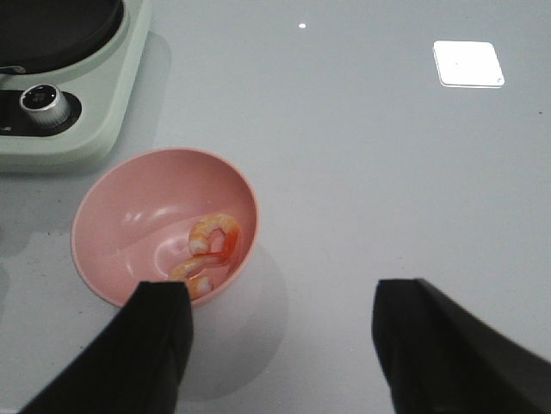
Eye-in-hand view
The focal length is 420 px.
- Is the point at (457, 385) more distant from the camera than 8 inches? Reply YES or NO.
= NO.
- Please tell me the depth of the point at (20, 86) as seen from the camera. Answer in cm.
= 37.9
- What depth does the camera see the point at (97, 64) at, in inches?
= 15.6
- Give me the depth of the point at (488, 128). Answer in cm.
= 43.0
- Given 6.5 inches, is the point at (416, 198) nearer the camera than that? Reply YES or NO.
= NO.
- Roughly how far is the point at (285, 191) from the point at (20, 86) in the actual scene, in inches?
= 10.0
